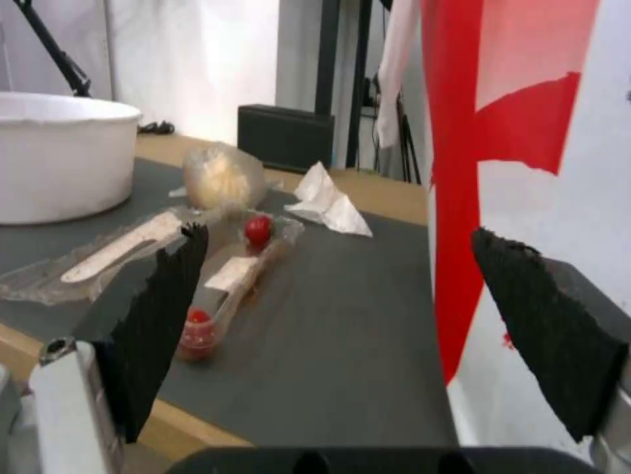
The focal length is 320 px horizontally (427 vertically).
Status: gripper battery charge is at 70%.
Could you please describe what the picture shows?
The picture shows a dark-topped table with a white tub, clear plastic packaging, red round items, a tissue and a black box, seen between two dark gripper fingers beside a red and white surface.
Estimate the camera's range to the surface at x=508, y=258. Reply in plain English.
Looking through the camera, the surface at x=508, y=258 is about 100 mm away.
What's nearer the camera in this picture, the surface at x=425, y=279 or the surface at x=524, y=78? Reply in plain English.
Between the surface at x=425, y=279 and the surface at x=524, y=78, the one that comes first in depth is the surface at x=524, y=78.
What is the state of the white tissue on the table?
Crumpled
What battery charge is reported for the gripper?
The reported gripper battery charge is 70%.
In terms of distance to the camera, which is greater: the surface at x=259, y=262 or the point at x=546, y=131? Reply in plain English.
Of the surface at x=259, y=262 and the point at x=546, y=131, the more distant from the viewpoint is the surface at x=259, y=262.
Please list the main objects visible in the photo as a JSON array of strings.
["white round tub", "clear plastic packaging", "red round items", "crumpled white tissue", "black box", "table", "red and white surface", "gripper fingers"]
